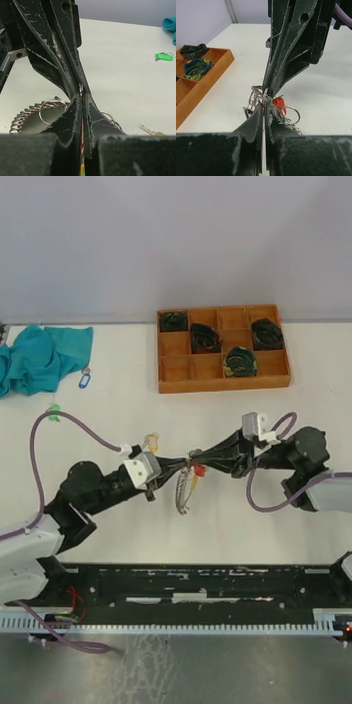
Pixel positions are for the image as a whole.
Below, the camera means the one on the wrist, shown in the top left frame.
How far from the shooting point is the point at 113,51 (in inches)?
21.74

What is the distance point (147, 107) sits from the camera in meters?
0.424

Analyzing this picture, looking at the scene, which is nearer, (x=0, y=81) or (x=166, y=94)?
(x=0, y=81)

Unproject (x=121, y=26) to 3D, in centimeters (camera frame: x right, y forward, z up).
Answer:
(11.1, 66.0, 20.2)

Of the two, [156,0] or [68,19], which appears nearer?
[68,19]

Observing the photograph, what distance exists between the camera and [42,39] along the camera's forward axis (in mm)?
158

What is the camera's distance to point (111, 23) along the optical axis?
26.31 inches

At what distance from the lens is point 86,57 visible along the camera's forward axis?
0.522 m

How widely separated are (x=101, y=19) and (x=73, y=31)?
0.603 meters

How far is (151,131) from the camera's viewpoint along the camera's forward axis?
38.2 cm

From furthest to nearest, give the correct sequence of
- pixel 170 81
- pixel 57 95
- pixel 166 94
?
pixel 170 81 → pixel 166 94 → pixel 57 95

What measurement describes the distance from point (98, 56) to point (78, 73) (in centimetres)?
37.7

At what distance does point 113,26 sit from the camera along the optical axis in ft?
2.147

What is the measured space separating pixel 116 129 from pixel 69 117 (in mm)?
24

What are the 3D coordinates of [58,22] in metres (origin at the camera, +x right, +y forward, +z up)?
(-0.024, 0.161, 0.052)

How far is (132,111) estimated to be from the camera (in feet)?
1.354

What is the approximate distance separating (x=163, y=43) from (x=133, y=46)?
0.103 m
